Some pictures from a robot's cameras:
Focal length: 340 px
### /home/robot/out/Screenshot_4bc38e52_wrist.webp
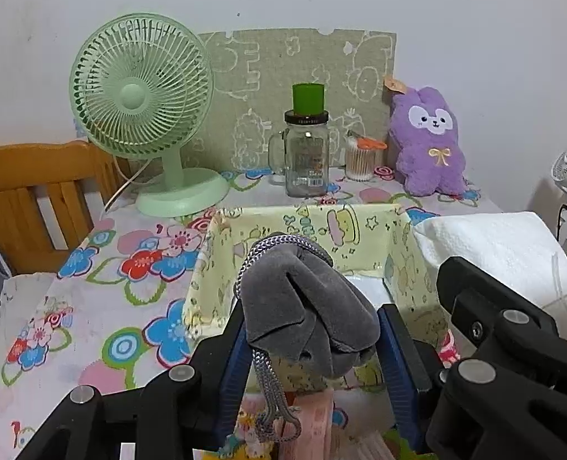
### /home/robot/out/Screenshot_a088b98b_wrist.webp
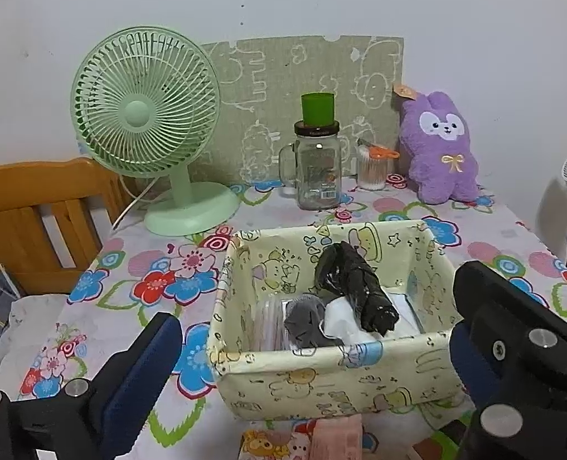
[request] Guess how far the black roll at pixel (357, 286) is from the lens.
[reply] The depth is 26.7 cm.
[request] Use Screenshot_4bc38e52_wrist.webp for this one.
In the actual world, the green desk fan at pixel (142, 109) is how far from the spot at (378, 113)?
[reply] 45.1 cm or so.
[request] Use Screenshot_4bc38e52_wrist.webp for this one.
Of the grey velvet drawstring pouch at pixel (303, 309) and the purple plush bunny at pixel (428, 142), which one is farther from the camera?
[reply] The purple plush bunny is the more distant one.
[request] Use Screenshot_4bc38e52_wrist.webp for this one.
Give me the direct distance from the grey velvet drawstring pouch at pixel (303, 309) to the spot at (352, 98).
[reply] 61.1 cm or so.
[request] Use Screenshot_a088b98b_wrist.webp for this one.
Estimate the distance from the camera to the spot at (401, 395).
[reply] Roughly 23.4 cm.
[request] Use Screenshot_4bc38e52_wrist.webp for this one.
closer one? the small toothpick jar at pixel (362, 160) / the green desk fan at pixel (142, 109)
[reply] It's the green desk fan.
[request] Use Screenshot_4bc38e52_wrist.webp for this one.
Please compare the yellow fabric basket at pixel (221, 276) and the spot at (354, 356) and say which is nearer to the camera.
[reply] The spot at (354, 356).
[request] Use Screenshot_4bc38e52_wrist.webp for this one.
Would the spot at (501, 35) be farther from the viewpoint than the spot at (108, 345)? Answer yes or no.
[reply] Yes.
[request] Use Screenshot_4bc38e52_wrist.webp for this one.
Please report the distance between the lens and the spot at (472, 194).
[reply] Somewhere near 56.9 cm.
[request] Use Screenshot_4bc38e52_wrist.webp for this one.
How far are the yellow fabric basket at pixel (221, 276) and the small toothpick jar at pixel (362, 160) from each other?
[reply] It's about 39.5 cm.
